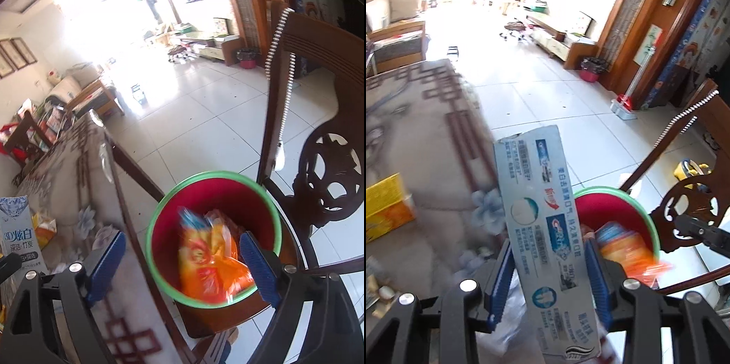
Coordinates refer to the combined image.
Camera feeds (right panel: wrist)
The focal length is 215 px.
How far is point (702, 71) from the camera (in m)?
2.17
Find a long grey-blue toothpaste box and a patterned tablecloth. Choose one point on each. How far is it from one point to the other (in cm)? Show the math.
Long grey-blue toothpaste box: pixel (543, 226), depth ≈ 10.4 cm
Patterned tablecloth: pixel (389, 118), depth ≈ 30.9 cm
Gap across the image ≈ 34.5 cm
Depth gap = 30.9 - 10.4 = 20.5 cm
Straight-line distance = √(gap across the image² + depth gap²) = √(34.5² + 20.5²) = 40.1 cm
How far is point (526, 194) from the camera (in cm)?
10.2
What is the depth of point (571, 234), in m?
0.11
